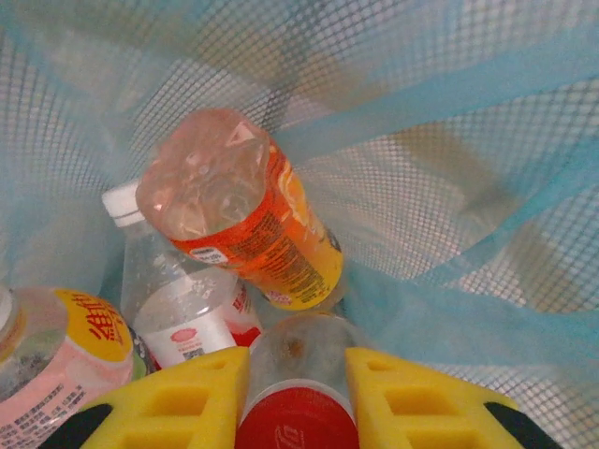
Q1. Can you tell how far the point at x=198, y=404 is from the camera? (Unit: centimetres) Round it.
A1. roughly 7 centimetres

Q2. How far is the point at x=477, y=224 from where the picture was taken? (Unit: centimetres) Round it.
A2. roughly 15 centimetres

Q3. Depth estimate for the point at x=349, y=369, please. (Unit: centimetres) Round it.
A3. roughly 8 centimetres

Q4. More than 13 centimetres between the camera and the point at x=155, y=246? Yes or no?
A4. yes

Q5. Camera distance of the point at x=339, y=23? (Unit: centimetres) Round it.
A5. roughly 11 centimetres

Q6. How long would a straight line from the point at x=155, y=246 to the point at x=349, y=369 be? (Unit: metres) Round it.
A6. roughly 0.15 metres

